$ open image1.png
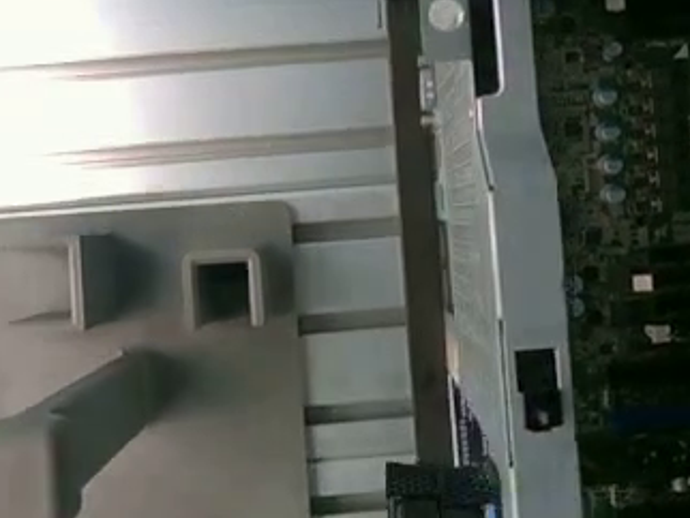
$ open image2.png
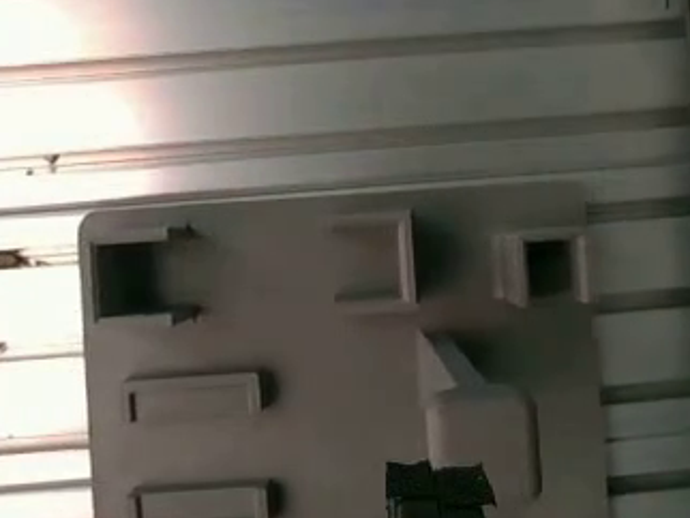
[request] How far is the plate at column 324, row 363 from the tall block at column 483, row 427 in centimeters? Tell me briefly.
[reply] 14.5cm or so.
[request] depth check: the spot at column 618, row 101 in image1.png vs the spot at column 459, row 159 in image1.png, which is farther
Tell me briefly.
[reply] The more distant is the spot at column 618, row 101 in image1.png.
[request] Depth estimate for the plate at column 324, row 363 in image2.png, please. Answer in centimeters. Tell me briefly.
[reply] 36.5cm, roughly.
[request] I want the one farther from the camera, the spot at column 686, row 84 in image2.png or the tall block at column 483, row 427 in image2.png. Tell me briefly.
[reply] The spot at column 686, row 84 in image2.png is the more distant one.
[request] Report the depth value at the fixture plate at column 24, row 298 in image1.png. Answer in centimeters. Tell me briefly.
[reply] About 37.1cm.
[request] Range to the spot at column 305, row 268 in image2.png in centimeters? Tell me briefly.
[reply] 36.3cm from the camera.
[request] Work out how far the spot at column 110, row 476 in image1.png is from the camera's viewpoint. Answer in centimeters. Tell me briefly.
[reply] I'd say 37.5cm.
